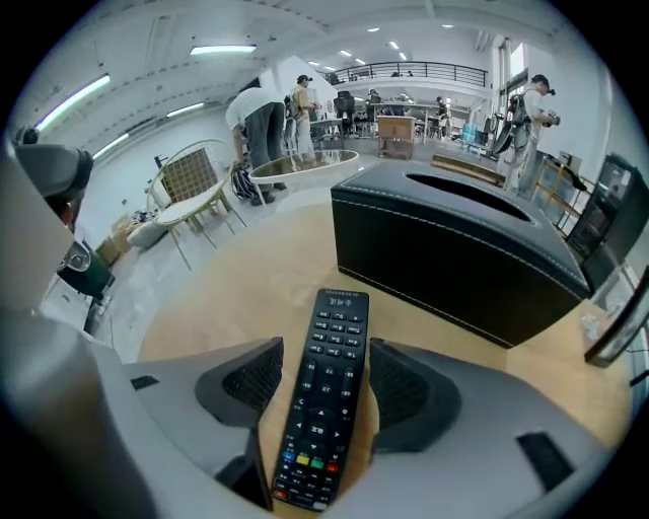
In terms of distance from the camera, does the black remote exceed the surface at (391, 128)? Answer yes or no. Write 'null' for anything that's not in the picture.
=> No.
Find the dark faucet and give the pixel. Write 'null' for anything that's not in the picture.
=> null
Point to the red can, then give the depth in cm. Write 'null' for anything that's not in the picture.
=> null
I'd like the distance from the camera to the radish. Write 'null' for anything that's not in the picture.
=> null
